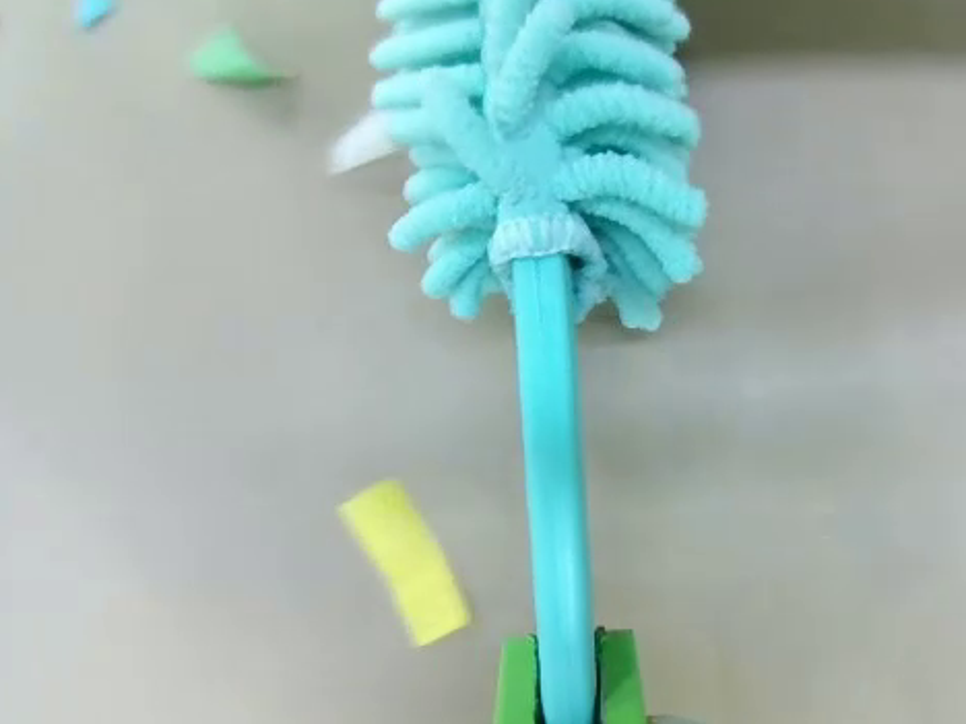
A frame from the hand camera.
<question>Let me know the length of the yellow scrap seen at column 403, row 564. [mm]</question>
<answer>52 millimeters</answer>
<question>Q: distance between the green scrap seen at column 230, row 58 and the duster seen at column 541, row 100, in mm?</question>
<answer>186 millimeters</answer>
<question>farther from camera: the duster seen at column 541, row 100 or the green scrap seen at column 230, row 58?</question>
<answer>The green scrap</answer>
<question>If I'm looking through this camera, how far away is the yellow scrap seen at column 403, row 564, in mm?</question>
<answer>230 millimeters</answer>
